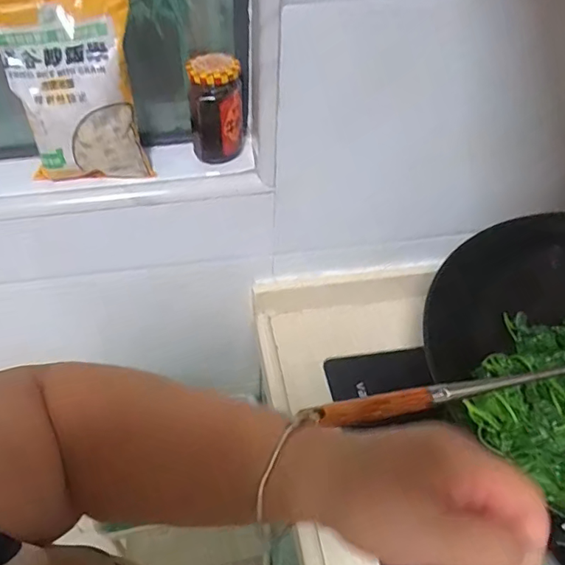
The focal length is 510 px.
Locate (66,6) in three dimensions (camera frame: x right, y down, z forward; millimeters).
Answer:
(-227, -286, 544)

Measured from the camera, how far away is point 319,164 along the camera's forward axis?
627 millimetres

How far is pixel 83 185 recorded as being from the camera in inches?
24.08

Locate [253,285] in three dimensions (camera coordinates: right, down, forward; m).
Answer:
(-0.043, 0.006, 0.721)

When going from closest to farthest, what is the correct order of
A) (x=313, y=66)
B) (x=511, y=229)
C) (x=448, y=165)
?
(x=313, y=66)
(x=511, y=229)
(x=448, y=165)

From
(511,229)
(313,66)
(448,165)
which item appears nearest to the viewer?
(313,66)

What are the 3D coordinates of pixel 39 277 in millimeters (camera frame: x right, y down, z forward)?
(-324, -6, 659)

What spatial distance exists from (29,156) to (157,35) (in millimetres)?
222

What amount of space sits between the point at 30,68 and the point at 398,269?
526 millimetres

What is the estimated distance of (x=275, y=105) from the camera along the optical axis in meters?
0.56

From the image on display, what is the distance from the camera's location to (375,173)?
0.66m

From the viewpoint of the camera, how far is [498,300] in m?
0.64

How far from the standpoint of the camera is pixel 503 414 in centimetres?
56.1

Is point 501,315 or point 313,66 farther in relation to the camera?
point 501,315

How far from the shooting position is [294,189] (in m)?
0.64

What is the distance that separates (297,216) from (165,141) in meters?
0.20

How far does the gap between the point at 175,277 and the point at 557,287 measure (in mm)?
480

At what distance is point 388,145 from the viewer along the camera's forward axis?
63.8 centimetres

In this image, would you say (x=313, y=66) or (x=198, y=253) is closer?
(x=313, y=66)

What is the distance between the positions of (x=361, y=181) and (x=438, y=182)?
0.349 ft

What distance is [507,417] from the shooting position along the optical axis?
21.97 inches

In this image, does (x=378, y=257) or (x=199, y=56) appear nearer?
(x=199, y=56)

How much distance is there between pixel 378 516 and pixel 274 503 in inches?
2.00
